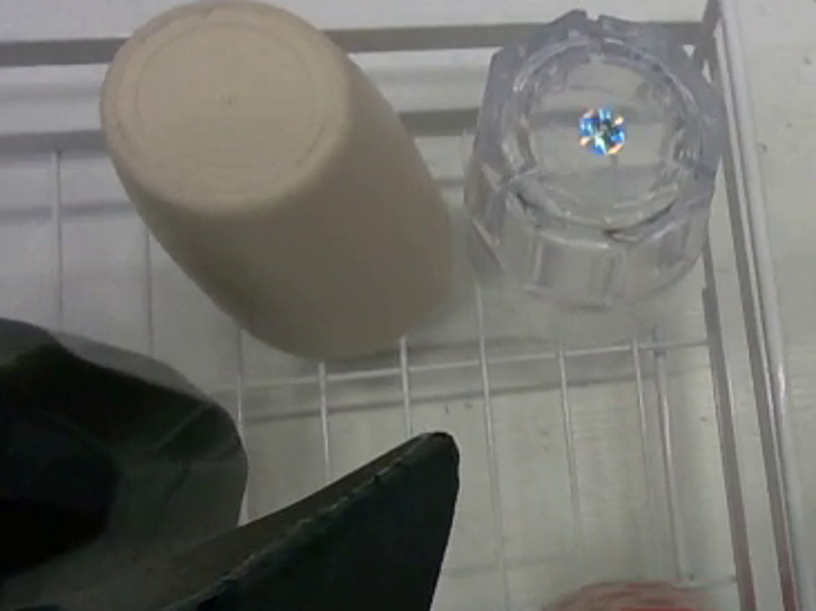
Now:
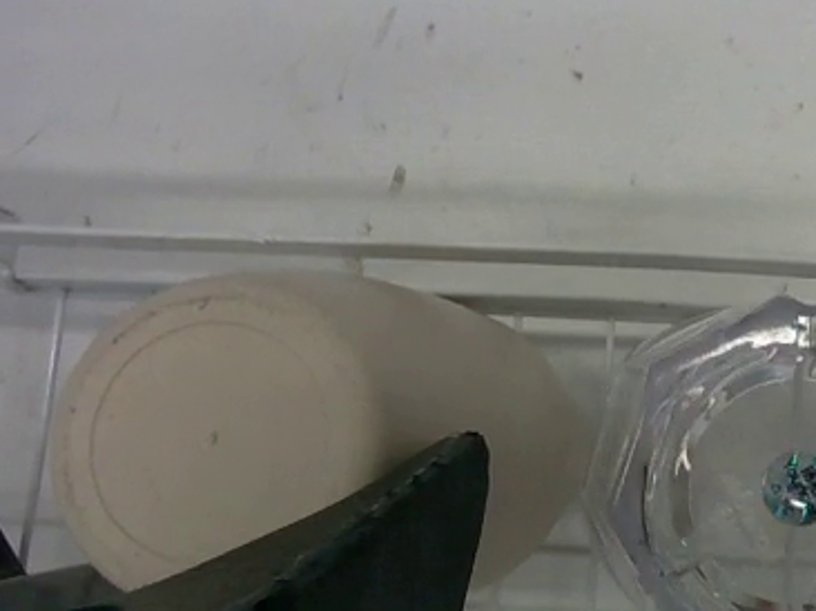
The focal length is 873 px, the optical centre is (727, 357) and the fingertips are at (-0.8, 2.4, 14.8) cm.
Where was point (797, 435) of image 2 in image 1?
[597, 104]
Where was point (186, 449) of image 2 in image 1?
[208, 109]
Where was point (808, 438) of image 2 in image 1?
[604, 105]
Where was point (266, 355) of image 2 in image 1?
[261, 45]
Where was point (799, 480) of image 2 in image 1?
[601, 126]
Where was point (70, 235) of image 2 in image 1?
out of view
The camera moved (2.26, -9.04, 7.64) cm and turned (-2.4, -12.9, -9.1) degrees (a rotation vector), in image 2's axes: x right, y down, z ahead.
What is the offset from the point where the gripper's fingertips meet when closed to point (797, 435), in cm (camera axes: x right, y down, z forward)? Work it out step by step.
Match in image 1: (597, 104)
Lens distortion: small
Without the rotation = (597, 104) rotated by (2.4, 12.9, 9.1) degrees = (838, 63)
Parallax in y = 63 - 435 = -372 px
Pixels from centre = 63 - 357 = -294 px
Depth = (focal length * move down - pixels from centre * move ahead) / parallax = (873 * (-9.04) - (-294) * 7.64) / (-372) = (-7891.92 - (-2246.16)) / (-372) = -5645.76 / (-372) = 15.2 cm
Right of the camera = (x - centre x) * depth / focal length = (797 - 727) * 15.2 / 873 = 1.2 cm
Down from the camera = (y - centre y) * depth / focal length = (435 - 357) * 15.2 / 873 = 1.4 cm
Offset = (right, down, depth) - fingertips = (1.2, 1.4, 15.2) - (-0.8, 2.4, 14.8) = (2.0, -1.0, 0.4) cm
Between the fingers? maybe
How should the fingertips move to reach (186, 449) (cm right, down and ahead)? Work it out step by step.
Match in image 1: (208, 109)
Lens distortion: small
Without the rotation = (208, 109) rotated by (2.4, 12.9, 9.1) degrees = (483, 36)
Parallax in y = 36 - 449 = -413 px
Pixels from centre = 36 - 357 = -321 px
Depth = (focal length * move down - pixels from centre * move ahead) / parallax = (873 * (-9.04) - (-321) * 7.64) / (-413) = (-7891.92 - (-2452.44)) / (-413) = -5439.48 / (-413) = 13.2 cm
Right of the camera = (x - centre x) * depth / focal length = (186 - 727) * 13.2 / 873 = -8.2 cm
Down from the camera = (y - centre y) * depth / focal length = (449 - 357) * 13.2 / 873 = 1.4 cm
Offset = (right, down, depth) - fingertips = (-8.2, 1.4, 13.2) - (-0.8, 2.4, 14.8) = (-7.4, -1.0, -1.6) cm
Between the fingers? no
